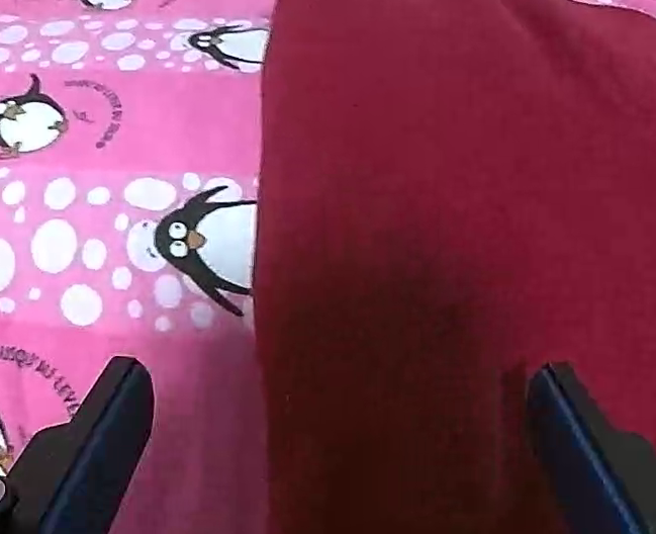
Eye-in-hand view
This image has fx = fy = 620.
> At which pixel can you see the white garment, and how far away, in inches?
no white garment in this image
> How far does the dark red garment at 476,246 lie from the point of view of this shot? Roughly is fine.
6 inches
